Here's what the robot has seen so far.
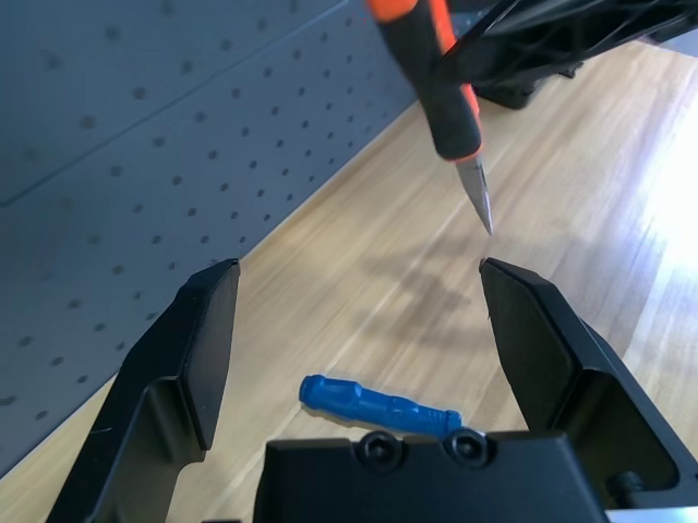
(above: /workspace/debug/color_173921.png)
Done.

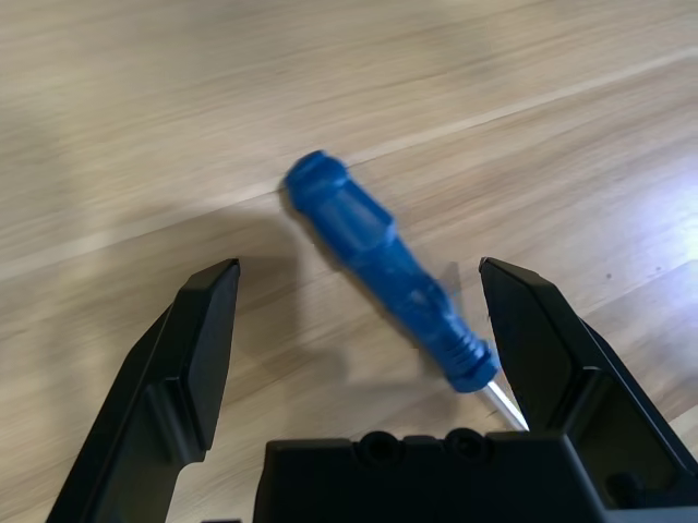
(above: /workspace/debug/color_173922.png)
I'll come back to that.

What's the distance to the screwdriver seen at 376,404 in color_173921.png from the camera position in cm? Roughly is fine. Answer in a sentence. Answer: It's about 23 cm away.
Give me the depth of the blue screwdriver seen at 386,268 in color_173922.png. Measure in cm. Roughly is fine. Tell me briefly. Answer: About 13 cm from the camera.
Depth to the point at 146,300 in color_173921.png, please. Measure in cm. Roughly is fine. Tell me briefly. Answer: Close to 24 cm.
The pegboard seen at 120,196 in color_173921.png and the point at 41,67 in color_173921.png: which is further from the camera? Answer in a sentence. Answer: That would be the pegboard seen at 120,196 in color_173921.png.
